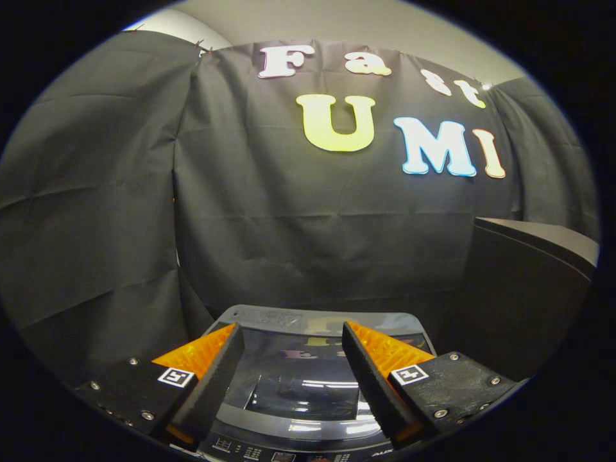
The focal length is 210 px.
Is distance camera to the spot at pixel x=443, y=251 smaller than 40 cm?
nope
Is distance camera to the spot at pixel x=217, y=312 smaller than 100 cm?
yep
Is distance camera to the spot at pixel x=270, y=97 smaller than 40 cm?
nope
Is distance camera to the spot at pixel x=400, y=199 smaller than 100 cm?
yep
